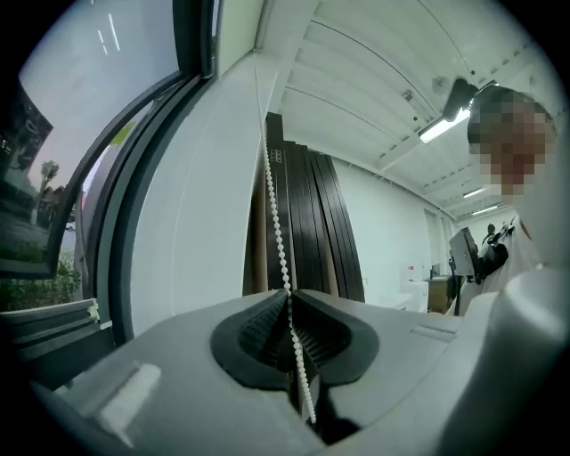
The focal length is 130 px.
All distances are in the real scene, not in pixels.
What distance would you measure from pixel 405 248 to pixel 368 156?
5.767 feet

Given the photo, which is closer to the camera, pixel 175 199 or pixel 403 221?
pixel 175 199

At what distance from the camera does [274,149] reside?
0.395 metres

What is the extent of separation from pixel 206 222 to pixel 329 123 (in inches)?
75.48

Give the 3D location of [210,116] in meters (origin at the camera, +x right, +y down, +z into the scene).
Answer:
(-0.227, -0.330, 0.303)

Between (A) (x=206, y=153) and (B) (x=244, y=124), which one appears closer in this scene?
(A) (x=206, y=153)

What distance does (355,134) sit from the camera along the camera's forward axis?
153.7 centimetres

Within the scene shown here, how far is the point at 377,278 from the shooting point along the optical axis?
1.611 meters

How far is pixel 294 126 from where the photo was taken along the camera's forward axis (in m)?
1.524

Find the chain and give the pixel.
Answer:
(276, 219)

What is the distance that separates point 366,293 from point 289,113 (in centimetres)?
247.7

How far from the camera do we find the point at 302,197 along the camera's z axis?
20.41 inches

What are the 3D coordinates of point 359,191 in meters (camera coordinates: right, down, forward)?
(1.127, -0.550, 1.904)

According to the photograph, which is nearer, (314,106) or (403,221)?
(314,106)

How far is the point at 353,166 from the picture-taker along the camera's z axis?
2.004 m

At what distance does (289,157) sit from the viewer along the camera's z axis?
1.802ft

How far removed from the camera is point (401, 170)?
2.069 metres

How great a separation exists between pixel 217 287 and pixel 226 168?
0.258 m
